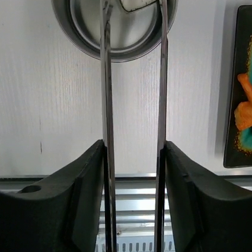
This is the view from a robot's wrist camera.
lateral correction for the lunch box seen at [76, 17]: left
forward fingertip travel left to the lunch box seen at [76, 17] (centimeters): 18.1
